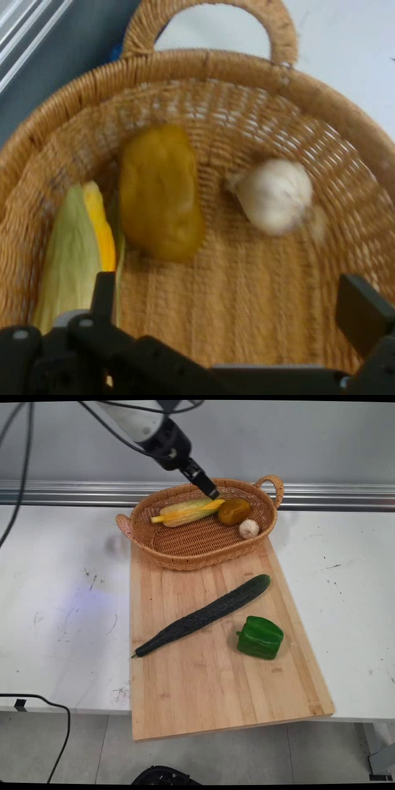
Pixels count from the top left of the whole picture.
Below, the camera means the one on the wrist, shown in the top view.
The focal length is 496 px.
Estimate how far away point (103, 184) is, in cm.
34.9
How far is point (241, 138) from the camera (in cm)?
36.0
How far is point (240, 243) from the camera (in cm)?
34.5
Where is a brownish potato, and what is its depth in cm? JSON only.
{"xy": [160, 193], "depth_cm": 30.4}
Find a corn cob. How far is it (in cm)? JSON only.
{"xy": [77, 256], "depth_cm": 28.7}
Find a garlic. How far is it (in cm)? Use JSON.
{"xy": [275, 197], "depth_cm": 31.5}
